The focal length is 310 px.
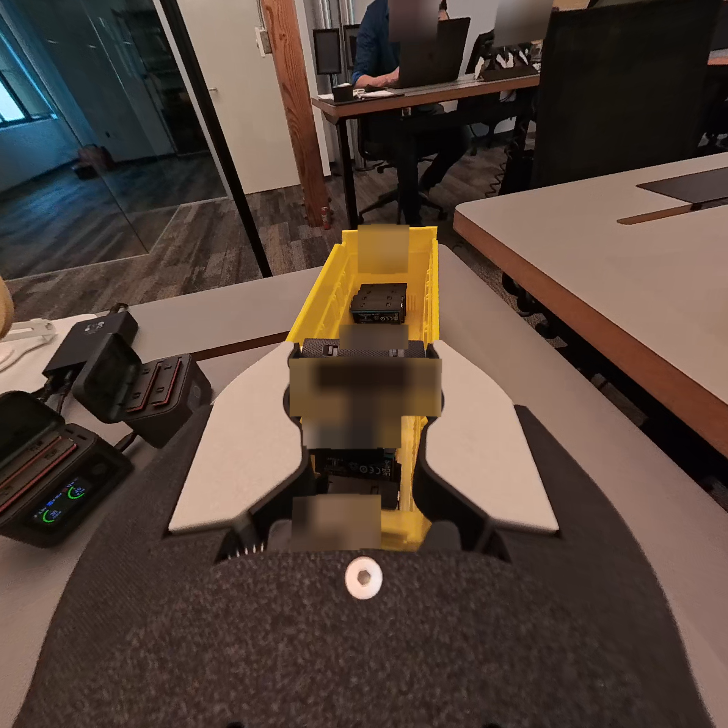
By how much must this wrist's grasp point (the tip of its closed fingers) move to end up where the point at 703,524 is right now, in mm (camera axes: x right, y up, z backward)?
(222, -114, -55)

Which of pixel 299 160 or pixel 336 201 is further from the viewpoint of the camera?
pixel 336 201

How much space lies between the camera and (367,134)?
1.359 meters

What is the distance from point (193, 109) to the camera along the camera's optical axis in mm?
2936

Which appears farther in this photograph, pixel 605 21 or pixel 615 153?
pixel 615 153

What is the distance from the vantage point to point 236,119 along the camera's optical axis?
9.938 ft

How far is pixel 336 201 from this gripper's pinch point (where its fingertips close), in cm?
322.7

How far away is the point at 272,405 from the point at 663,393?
0.951 ft

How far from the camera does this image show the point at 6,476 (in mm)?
217

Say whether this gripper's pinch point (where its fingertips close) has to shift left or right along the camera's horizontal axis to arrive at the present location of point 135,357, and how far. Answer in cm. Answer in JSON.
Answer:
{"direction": "left", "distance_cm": 21.8}

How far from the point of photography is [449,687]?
0.039 metres

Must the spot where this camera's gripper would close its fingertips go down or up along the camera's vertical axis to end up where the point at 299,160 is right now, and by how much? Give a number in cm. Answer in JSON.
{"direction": "up", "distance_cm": 147.5}

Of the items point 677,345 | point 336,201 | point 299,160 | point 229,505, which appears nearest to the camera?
point 229,505

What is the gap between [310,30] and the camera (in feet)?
9.870

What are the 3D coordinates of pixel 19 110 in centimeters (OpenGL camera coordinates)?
(-215.1, 158.0, -190.7)

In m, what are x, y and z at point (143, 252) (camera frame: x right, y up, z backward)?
(-1.830, 0.922, -2.531)

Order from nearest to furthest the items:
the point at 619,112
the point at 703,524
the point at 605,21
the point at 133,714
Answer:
the point at 133,714 < the point at 703,524 < the point at 605,21 < the point at 619,112

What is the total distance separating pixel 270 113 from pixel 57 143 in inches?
70.22

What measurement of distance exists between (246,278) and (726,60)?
9.842 feet

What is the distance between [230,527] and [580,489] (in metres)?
0.075

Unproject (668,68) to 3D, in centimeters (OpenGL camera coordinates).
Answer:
(73.4, 71.3, -73.6)

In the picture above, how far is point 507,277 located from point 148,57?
3748 millimetres

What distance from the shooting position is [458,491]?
0.219 ft

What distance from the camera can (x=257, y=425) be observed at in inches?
3.30

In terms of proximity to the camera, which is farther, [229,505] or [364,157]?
[364,157]

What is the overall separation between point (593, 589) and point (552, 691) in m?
0.020

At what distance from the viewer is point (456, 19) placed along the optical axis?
1.344 metres
